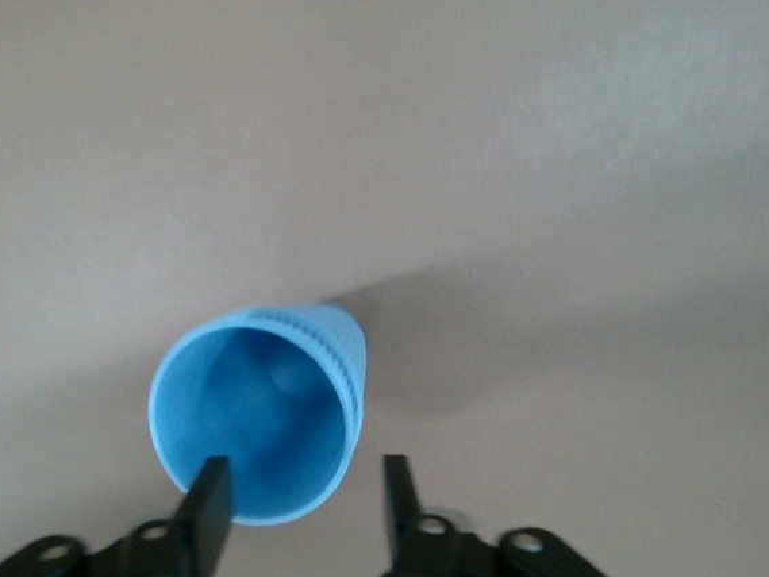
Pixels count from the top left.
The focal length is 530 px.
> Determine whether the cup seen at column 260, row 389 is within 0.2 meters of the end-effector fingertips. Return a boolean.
true
